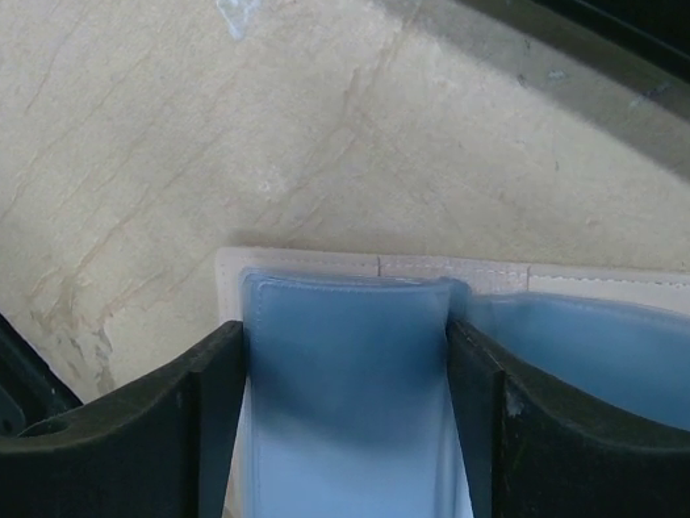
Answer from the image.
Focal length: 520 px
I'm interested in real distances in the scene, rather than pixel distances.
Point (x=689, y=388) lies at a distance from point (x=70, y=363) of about 23.3 cm.
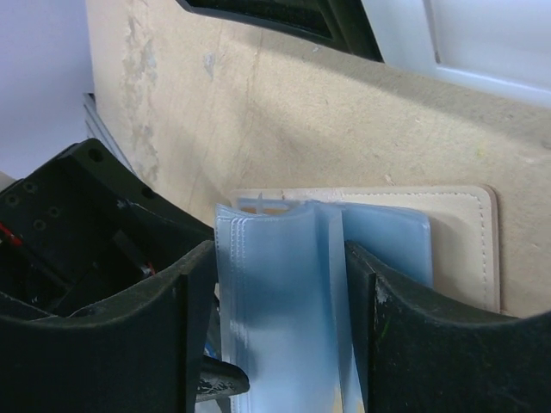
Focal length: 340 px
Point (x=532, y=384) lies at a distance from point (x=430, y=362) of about 2.2 cm.
